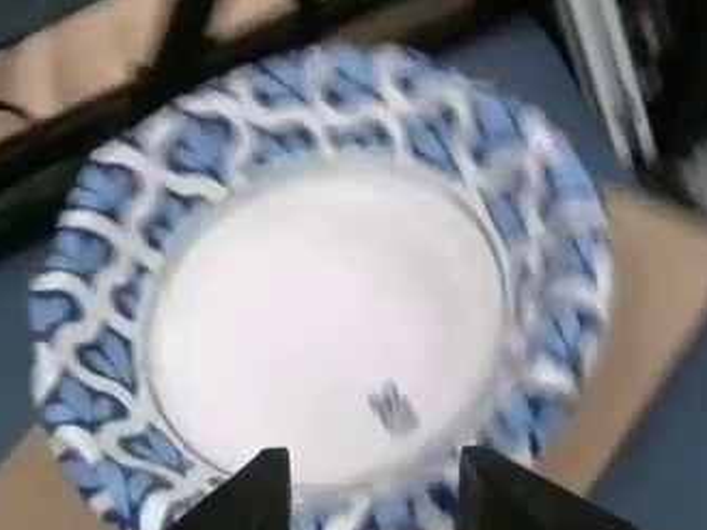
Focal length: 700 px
Prompt: how far forward must the claw go to be level with the blue-and-white patterned bowl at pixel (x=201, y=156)
[1] 34.1 centimeters
[2] 8.9 centimeters
[3] 66.8 centimeters
[4] 17.5 centimeters
Response: [4]

Prompt: In the wrist-mounted camera's picture, how far above or below the tool's aim does the blue-and-white patterned bowl appear?
[1] 3.7 centimeters up
[2] 3.7 centimeters down
Response: [1]

Prompt: teleop check: sideways distance from claw to the blue-and-white patterned bowl?
[1] 5.2 centimeters to the right
[2] 5.2 centimeters to the left
Response: [2]

